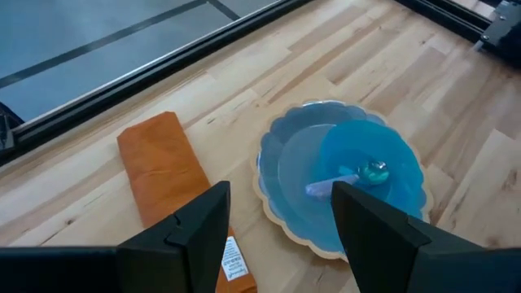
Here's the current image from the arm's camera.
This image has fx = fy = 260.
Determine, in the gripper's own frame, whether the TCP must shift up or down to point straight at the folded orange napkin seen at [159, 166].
down
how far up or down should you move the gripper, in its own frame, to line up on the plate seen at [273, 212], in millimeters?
113 mm down
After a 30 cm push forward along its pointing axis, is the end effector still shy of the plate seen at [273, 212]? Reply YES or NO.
NO
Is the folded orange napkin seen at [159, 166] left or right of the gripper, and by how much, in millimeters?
128 mm to the left
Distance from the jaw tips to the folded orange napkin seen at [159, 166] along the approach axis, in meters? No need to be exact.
about 0.18 m
